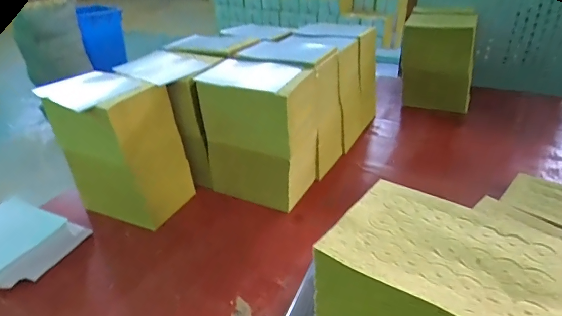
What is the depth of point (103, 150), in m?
0.597
